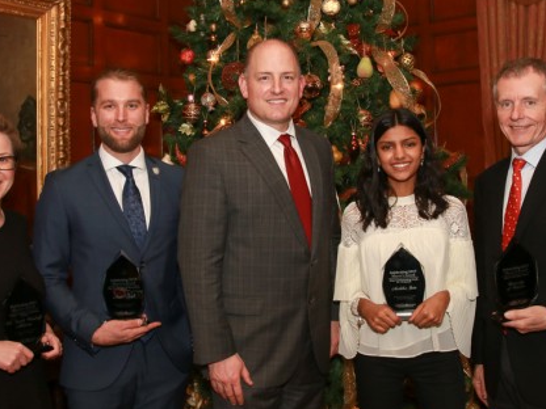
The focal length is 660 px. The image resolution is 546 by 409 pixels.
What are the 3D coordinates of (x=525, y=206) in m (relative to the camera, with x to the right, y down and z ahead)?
(0.84, 0.01, 2.23)

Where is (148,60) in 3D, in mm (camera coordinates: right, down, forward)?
(-1044, -1209, 5576)

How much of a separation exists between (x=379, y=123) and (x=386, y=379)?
0.98m

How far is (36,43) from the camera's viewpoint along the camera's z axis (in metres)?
4.23

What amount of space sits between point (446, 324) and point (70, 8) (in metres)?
3.26

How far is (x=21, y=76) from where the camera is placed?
416cm

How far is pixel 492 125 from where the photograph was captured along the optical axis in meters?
4.57

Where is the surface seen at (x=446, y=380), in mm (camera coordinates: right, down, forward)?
(646, 656, 2483)

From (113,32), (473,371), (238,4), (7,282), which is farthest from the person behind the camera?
(113,32)

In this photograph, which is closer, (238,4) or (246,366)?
(246,366)

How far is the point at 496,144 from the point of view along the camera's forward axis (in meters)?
4.56

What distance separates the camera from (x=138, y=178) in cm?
257

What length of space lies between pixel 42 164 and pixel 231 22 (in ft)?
5.08

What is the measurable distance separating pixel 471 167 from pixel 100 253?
12.4ft

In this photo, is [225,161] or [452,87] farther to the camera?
[452,87]

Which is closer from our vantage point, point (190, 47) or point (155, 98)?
point (190, 47)

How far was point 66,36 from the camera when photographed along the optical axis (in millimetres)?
4355

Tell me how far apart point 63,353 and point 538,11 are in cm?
361

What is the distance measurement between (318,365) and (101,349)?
80cm

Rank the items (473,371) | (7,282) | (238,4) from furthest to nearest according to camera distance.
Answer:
1. (238,4)
2. (473,371)
3. (7,282)

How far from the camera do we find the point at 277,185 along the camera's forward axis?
236cm

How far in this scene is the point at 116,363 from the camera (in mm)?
2406

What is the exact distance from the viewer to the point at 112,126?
2.50m
